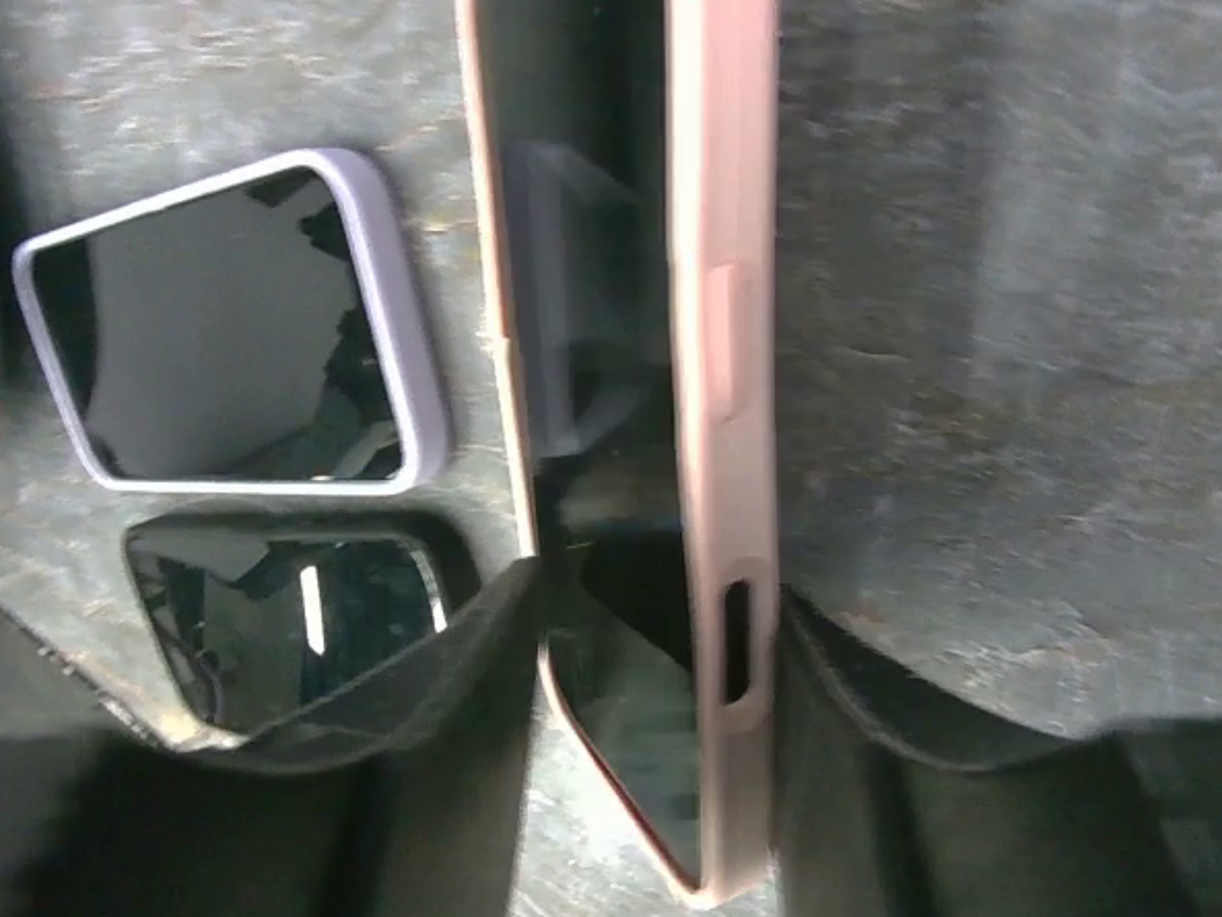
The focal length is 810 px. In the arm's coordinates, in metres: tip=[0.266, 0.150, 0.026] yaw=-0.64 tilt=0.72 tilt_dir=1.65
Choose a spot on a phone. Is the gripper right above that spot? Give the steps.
Phone: at (227, 326)
Spot straight below the gripper: (645, 580)
Gap right in the picture ≈ -0.120 m
Gap up in the picture ≈ 0.037 m
Picture right, in the arm's axes = (cos(yaw), sin(yaw)) = (cos(-0.64), sin(-0.64)) = (0.802, -0.597)
Picture up, in the arm's axes = (-sin(yaw), cos(yaw)) = (0.597, 0.802)
Move = gap right × picture right + gap up × picture up = -0.120 × (0.802, -0.597) + 0.037 × (0.597, 0.802) = (-0.074, 0.101) m
Target = tip + move = (0.266, 0.150) + (-0.074, 0.101) = (0.192, 0.251) m
Length of the move = √((-0.074)² + 0.101²) = 0.125 m
Lined up (within 0.02 m)? 0.125 ≥ 0.02, so no
